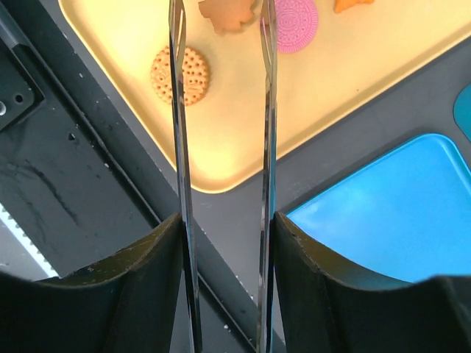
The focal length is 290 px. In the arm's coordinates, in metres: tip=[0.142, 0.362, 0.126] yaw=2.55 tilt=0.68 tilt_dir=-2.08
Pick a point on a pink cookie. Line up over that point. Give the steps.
Pink cookie: at (296, 15)
Where the gripper would land: (237, 179)
Error right in the image: about 0.045 m
Error up in the image: about 0.130 m
Image right, in the arm's axes = (cos(yaw), sin(yaw)) = (cos(2.55), sin(2.55)) = (-0.830, 0.558)
Image up, in the arm's axes = (-sin(yaw), cos(yaw)) = (-0.558, -0.830)
Move = error right * image right + error up * image up = 0.045 * (-0.830, 0.558) + 0.130 * (-0.558, -0.830) = (-0.110, -0.083) m
Target = tip + move = (0.142, 0.362) + (-0.110, -0.083) = (0.032, 0.279) m
Length of the move = sqrt((-0.110)^2 + (-0.083)^2) = 0.138 m
Already lined up (within 0.02 m)? 0.138 >= 0.02, so no
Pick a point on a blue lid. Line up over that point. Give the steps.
Blue lid: at (396, 217)
Where the gripper would land: (237, 179)
Error right in the image: about 0.145 m
Error up in the image: about -0.034 m
Image right, in the arm's axes = (cos(yaw), sin(yaw)) = (cos(2.55), sin(2.55)) = (-0.830, 0.558)
Image up, in the arm's axes = (-sin(yaw), cos(yaw)) = (-0.558, -0.830)
Move = error right * image right + error up * image up = 0.145 * (-0.830, 0.558) + (-0.034) * (-0.558, -0.830) = (-0.101, 0.109) m
Target = tip + move = (0.142, 0.362) + (-0.101, 0.109) = (0.041, 0.471) m
Length of the move = sqrt((-0.101)^2 + 0.109^2) = 0.149 m
Already lined up (within 0.02 m)? 0.149 >= 0.02, so no
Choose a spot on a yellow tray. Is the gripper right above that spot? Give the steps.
Yellow tray: at (365, 48)
Where the gripper would land: (237, 179)
Error right in the image: about 0.101 m
Error up in the image: about 0.108 m
Image right, in the arm's axes = (cos(yaw), sin(yaw)) = (cos(2.55), sin(2.55)) = (-0.830, 0.558)
Image up, in the arm's axes = (-sin(yaw), cos(yaw)) = (-0.558, -0.830)
Move = error right * image right + error up * image up = 0.101 * (-0.830, 0.558) + 0.108 * (-0.558, -0.830) = (-0.144, -0.033) m
Target = tip + move = (0.142, 0.362) + (-0.144, -0.033) = (-0.002, 0.329) m
Length of the move = sqrt((-0.144)^2 + (-0.033)^2) = 0.148 m
Lined up (within 0.02 m)? 0.148 >= 0.02, so no
